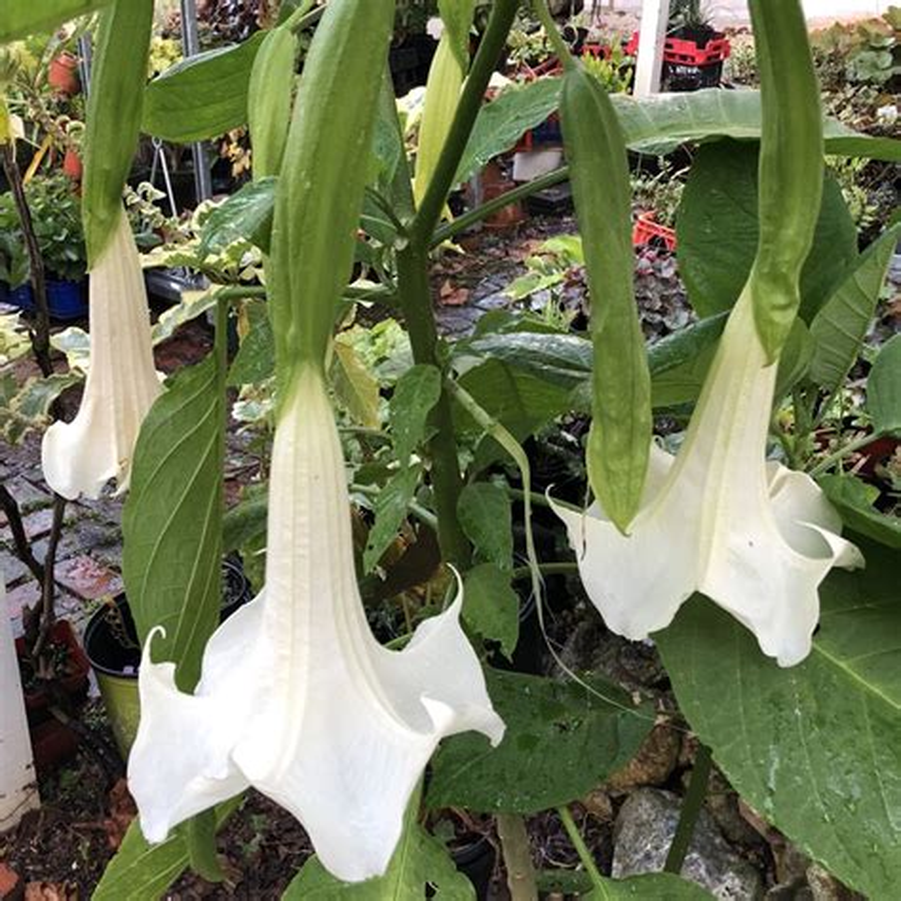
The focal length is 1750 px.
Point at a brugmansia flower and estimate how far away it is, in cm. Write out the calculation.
Location: (308, 681)
Opposite edges: (320, 377), (324, 863)
Apparent span = sqrt((324 - 320)^2 + (863 - 377)^2) = 486 px
Actual span: about 21.9 cm
Depth = focal length * actual span / apparent span = 1750 * 21.9 / 486 = 78.9 cm
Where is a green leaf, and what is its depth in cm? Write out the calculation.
Location: (179, 519)
Opposite edges: (179, 683), (187, 371)
Apparent span = sqrt((187 - 179)^2 + (683 - 371)^2) = 312 px
Actual span: about 16.3 cm
Depth = focal length * actual span / apparent span = 1750 * 16.3 / 312 = 91.4 cm
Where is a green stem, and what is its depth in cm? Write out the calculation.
Location: (440, 415)
Opposite edges: (409, 248), (462, 567)
Apparent span = sqrt((462 - 409)^2 + (567 - 248)^2) = 323 px
Actual span: about 18.0 cm
Depth = focal length * actual span / apparent span = 1750 * 18.0 / 323 = 97.5 cm
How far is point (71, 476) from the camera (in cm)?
92.3
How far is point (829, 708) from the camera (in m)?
0.913
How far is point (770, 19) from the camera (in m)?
0.775
